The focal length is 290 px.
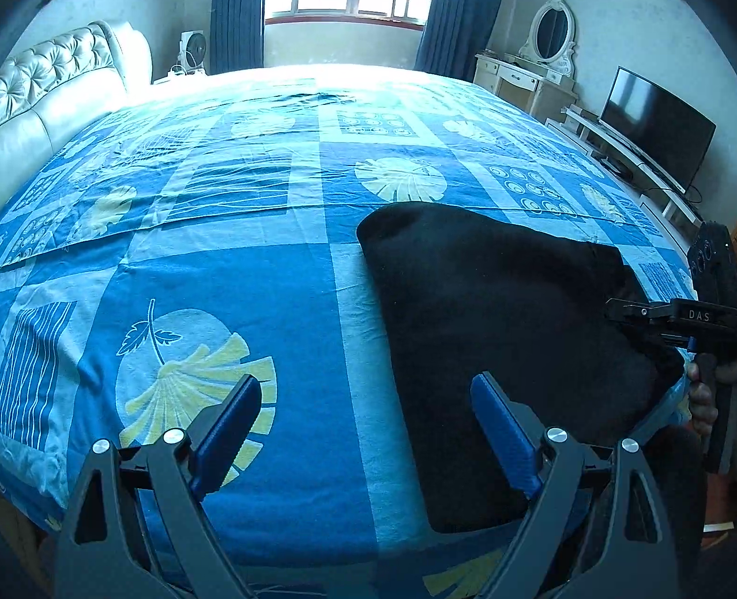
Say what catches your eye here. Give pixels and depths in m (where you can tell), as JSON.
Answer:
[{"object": "TV", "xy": [657, 121]}, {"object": "dressing table", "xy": [530, 79], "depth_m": 1.437}, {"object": "blue patterned bedspread", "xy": [225, 276], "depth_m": 0.211}, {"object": "padded headboard", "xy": [47, 89]}, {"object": "black pants", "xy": [498, 318], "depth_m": 0.159}]

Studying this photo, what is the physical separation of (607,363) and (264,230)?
0.303 metres

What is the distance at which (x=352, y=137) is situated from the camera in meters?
0.414

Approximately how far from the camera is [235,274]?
0.698 feet

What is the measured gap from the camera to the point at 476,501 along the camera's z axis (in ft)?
0.345

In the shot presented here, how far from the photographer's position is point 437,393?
13.7cm

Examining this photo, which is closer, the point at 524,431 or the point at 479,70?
the point at 524,431

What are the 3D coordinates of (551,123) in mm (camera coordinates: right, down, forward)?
(1283, -1229, 1445)

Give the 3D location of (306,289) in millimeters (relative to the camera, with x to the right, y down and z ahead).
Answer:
(-46, -8, 212)

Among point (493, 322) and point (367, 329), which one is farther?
point (367, 329)

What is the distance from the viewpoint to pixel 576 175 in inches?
19.45

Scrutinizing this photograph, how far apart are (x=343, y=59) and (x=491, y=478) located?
3015 millimetres

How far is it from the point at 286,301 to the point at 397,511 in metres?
0.156

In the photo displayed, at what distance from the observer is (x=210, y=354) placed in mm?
169

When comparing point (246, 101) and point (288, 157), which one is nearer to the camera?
point (288, 157)

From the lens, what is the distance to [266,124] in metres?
0.436

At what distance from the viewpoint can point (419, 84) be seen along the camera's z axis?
86.1cm

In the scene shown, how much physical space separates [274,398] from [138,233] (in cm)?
24.5
